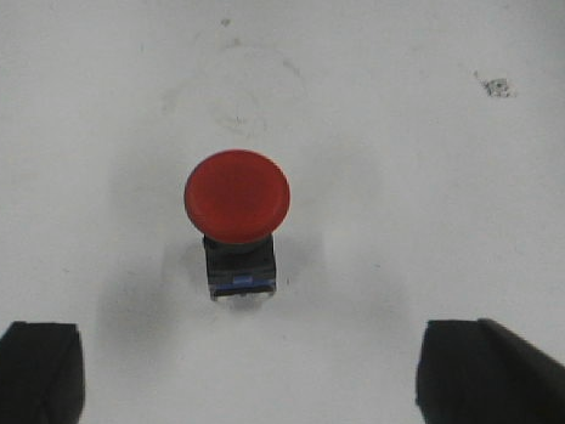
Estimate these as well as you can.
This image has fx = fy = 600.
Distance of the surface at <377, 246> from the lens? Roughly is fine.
29 centimetres

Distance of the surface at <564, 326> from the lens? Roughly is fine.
28 centimetres

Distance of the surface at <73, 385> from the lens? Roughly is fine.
11 centimetres

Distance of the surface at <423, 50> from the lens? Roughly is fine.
35 centimetres

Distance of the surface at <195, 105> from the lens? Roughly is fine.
33 centimetres

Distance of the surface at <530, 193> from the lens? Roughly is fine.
31 centimetres

